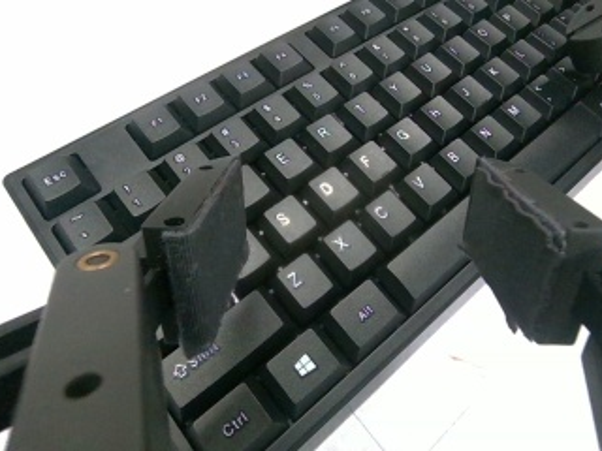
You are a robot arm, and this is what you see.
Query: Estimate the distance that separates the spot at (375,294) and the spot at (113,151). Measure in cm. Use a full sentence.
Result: The actual distance between the spot at (375,294) and the spot at (113,151) is close to 10.4 centimetres.
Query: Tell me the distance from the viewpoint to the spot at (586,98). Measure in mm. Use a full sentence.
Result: From the lens, the spot at (586,98) is about 166 millimetres away.
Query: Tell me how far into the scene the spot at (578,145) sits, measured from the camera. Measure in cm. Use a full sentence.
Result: In camera coordinates, the spot at (578,145) has a depth of 15.4 centimetres.
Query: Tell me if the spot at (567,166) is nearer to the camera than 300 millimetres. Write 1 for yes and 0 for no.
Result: 1
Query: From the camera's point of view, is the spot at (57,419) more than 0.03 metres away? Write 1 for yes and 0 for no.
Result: 1
